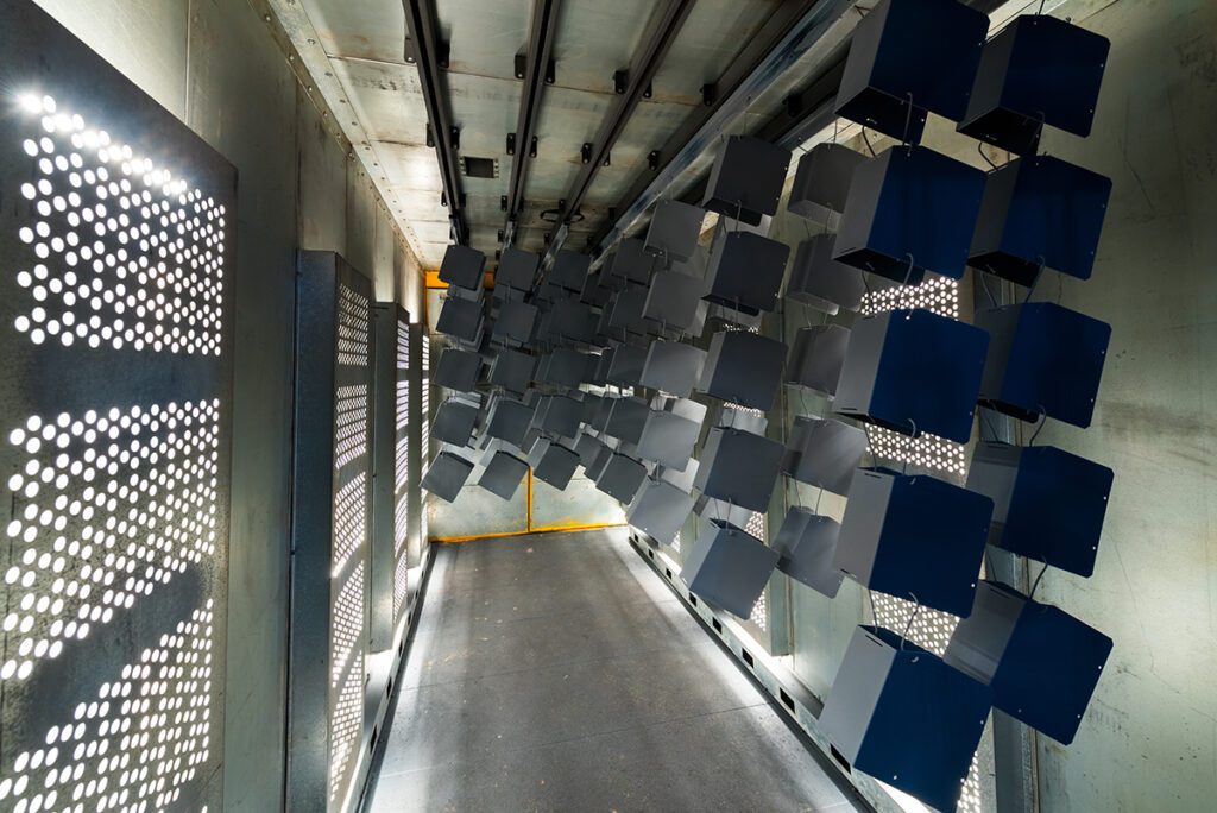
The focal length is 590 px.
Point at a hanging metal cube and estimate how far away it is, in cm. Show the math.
Pixel: (1029, 659)
Opposite edges: (971, 611), (1088, 704)
Span in pixels = √((1088 − 971)² + (704 − 611)²) = 149 px
True span ≈ 30.9 cm
Depth = focal length × true span / span in pixels = 590 × 30.9 / 149 = 122.4 cm
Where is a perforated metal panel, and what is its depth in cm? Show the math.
Pixel: (391, 476)
Opposite edges: (386, 649), (391, 303)
Span in pixels = √((391 − 386)² + (649 − 303)²) = 346 px
True span ≈ 150.0 cm
Depth = focal length × true span / span in pixels = 590 × 150.0 / 346 = 255.8 cm
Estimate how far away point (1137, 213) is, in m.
1.359
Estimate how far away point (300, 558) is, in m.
1.575
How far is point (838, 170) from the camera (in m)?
1.567
